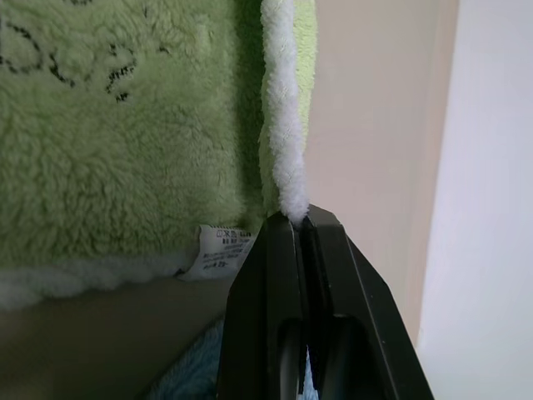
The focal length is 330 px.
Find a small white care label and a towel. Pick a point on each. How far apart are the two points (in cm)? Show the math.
Small white care label: pixel (225, 246), depth ≈ 9.4 cm
Towel: pixel (154, 114), depth ≈ 7.8 cm
Offset across the image ≈ 3.7 cm
Depth offset = 9.4 − 7.8 = 1.6 cm
Straight-line distance = √(offset across the image² + depth offset²) = √(3.7² + 1.6²) = 4.0 cm
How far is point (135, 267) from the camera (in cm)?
7.4
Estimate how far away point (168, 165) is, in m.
0.082
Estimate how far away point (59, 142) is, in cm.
6.4
